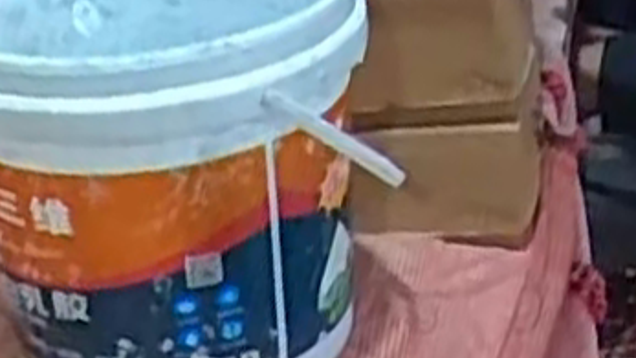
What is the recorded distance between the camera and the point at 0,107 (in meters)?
0.56

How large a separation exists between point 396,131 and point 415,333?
0.437ft

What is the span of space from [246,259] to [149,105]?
9.7 cm

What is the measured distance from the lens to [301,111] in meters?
0.57

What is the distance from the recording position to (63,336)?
2.021 ft

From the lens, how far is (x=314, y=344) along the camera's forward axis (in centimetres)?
64.6

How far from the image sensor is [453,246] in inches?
30.48

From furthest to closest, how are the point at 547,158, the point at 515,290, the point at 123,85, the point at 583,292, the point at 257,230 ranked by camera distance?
the point at 583,292 > the point at 547,158 > the point at 515,290 > the point at 257,230 > the point at 123,85

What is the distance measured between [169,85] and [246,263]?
10.3cm

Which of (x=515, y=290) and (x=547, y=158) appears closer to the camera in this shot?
(x=515, y=290)

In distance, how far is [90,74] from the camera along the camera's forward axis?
20.97 inches

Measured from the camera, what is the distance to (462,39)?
745 millimetres

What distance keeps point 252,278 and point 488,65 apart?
234mm

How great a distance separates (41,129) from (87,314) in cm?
9.3

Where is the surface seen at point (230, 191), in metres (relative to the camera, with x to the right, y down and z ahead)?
(-0.039, 0.006, 0.573)

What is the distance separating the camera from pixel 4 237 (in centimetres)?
59.8

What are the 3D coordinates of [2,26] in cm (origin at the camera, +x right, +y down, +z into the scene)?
(-16.4, -7.9, 67.4)

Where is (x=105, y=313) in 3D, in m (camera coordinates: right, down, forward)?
(-0.097, 0.061, 0.595)

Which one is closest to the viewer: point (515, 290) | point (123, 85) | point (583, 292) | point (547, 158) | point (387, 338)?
point (123, 85)

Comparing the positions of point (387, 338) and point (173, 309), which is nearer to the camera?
point (173, 309)

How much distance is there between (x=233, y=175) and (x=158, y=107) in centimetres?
5.2

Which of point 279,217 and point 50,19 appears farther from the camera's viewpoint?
point 50,19

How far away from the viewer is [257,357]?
0.62 metres
